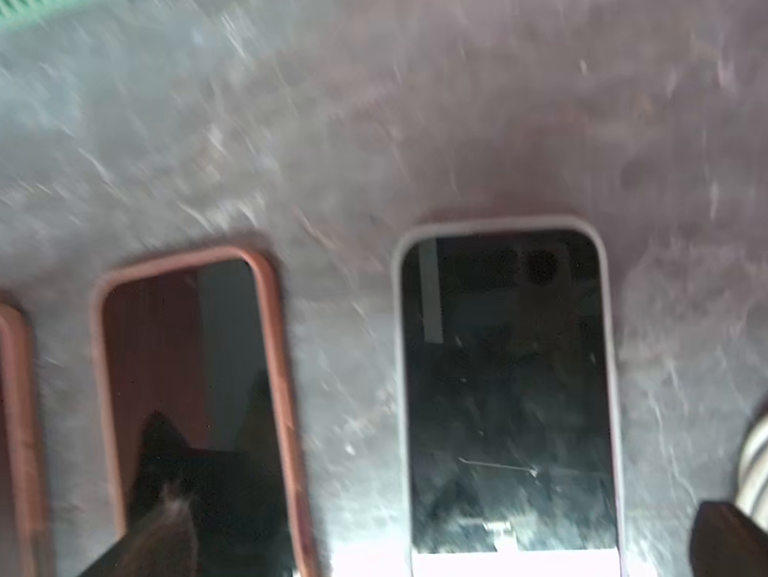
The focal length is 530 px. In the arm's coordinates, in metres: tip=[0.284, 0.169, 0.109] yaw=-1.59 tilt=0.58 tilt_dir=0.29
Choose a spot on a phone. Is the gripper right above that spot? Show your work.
Phone: pixel (503, 337)
Spot straight below the gripper: (490, 413)
Offset right in the image ≈ 0.005 m
Offset up in the image ≈ 0.025 m
Image right, in the arm's axes = (cos(yaw), sin(yaw)) = (cos(-1.59), sin(-1.59)) = (-0.019, -1.000)
Image up, in the arm's axes = (-sin(yaw), cos(yaw)) = (1.000, -0.019)
Move = offset right * image right + offset up * image up = 0.005 * (-0.019, -1.000) + 0.025 * (1.000, -0.019) = (0.025, -0.005) m
New position = tip + move = (0.284, 0.169) + (0.025, -0.005) = (0.309, 0.164) m
Length of the move = sqrt(0.025^2 + (-0.005)^2) = 0.025 m
Lined up (within 0.02 m)? 0.025 >= 0.02, so no
